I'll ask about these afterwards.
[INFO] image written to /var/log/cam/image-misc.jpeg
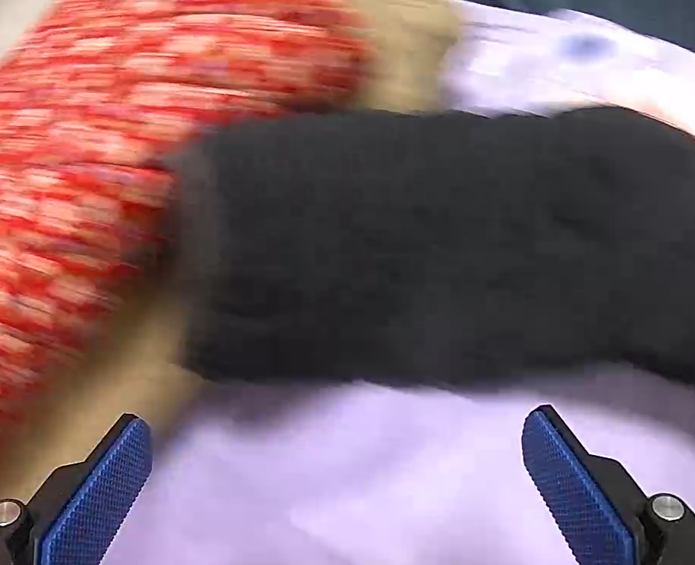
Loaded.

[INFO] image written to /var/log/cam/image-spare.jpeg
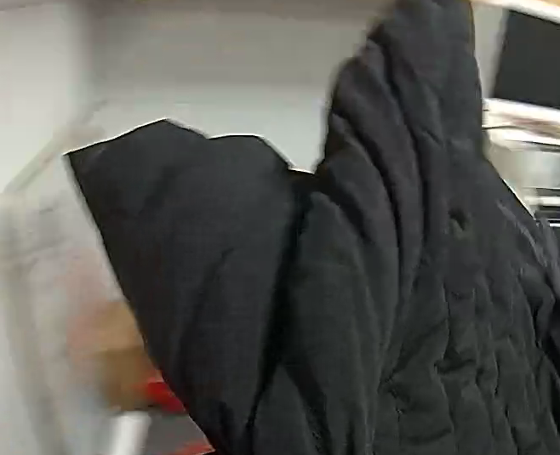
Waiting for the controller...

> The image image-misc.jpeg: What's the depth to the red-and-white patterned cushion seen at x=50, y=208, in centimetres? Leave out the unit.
17.7
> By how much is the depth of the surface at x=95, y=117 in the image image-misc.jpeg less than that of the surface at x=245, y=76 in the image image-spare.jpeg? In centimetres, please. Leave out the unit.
131.0
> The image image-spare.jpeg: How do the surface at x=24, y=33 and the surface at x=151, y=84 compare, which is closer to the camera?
surface at x=24, y=33
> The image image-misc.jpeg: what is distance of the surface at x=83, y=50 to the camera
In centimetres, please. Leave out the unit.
19.2
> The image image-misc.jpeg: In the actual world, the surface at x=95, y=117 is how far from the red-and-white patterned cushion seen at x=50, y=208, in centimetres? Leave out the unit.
4.6
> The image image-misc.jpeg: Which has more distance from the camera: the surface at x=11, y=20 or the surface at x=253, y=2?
surface at x=11, y=20
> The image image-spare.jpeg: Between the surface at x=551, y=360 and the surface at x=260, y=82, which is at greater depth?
surface at x=260, y=82
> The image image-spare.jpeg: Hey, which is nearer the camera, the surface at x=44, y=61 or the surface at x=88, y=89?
surface at x=44, y=61
